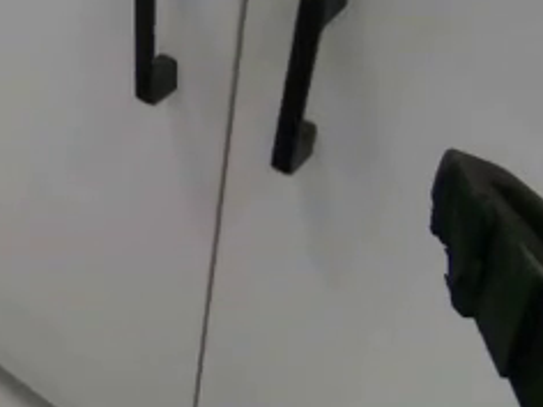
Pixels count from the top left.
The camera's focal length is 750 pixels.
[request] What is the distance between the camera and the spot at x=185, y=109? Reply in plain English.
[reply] In this image, the depth of the spot at x=185, y=109 is roughly 0.39m.
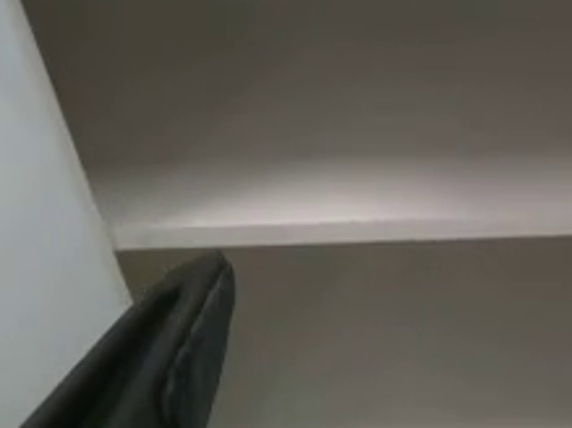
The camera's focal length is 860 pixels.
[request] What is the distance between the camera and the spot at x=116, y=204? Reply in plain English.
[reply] In this image, the depth of the spot at x=116, y=204 is roughly 0.62m.
